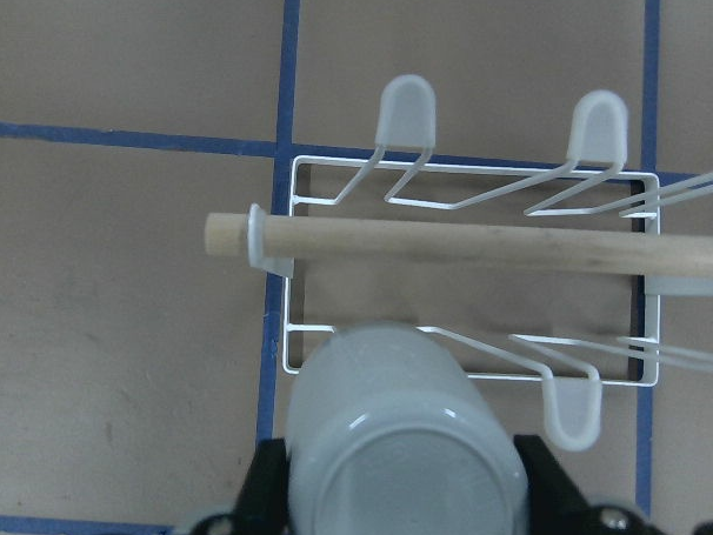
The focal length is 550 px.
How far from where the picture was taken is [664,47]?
35.5 cm

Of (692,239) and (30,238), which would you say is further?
(30,238)

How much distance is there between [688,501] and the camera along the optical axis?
0.34 metres

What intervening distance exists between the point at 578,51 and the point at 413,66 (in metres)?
0.11

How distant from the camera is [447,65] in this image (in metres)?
0.35

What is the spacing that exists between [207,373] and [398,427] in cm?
22.9

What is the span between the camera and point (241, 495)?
0.12 metres

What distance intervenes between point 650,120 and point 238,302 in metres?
0.29

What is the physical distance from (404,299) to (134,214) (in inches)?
6.87

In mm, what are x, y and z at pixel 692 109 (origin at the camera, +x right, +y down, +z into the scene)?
(218, -102, 353)

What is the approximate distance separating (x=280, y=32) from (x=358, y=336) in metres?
0.24

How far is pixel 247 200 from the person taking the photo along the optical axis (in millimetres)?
341

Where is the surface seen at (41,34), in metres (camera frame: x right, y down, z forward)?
(-0.198, -0.146, 0.342)

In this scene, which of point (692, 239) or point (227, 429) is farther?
point (227, 429)

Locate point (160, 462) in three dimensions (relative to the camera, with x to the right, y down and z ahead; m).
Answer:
(-0.118, 0.118, 0.331)

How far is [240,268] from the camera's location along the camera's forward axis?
0.34m

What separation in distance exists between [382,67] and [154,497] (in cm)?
30.1

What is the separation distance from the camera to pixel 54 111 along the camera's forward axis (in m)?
0.34

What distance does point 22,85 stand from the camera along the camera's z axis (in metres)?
0.34

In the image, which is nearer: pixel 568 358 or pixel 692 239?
pixel 692 239

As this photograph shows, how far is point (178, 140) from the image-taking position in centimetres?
34.2
